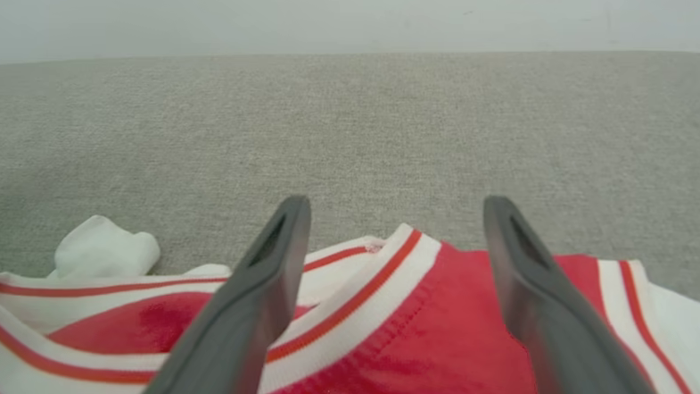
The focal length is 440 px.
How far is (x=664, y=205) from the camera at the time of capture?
0.189 meters

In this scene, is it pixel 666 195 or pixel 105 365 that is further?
pixel 666 195

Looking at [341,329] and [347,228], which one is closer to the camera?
[341,329]

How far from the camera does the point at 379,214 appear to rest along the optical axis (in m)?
0.196

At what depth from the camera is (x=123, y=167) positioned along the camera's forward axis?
9.53 inches

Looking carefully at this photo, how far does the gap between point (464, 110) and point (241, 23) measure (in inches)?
14.57

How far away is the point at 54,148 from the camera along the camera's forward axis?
10.36 inches

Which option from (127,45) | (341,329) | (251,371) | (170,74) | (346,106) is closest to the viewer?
(251,371)

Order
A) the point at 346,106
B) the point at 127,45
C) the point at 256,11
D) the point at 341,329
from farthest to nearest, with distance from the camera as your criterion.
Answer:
the point at 127,45
the point at 256,11
the point at 346,106
the point at 341,329

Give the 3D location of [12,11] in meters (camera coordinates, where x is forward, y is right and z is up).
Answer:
(0.558, -0.422, 0.232)

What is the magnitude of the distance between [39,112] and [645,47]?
604 mm

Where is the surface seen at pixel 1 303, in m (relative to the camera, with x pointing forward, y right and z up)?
(0.159, -0.121, -0.037)

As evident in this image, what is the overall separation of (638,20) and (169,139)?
1.687 feet

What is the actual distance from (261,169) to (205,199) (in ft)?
0.104

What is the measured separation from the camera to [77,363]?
13.6 centimetres

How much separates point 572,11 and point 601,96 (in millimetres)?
266

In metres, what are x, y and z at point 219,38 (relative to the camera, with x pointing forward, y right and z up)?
(0.548, -0.160, 0.196)

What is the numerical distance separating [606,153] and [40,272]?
272mm

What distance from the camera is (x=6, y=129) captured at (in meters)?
0.288

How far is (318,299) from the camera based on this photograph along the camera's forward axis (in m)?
0.159

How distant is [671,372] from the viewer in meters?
0.132

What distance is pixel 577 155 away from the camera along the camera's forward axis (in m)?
0.220
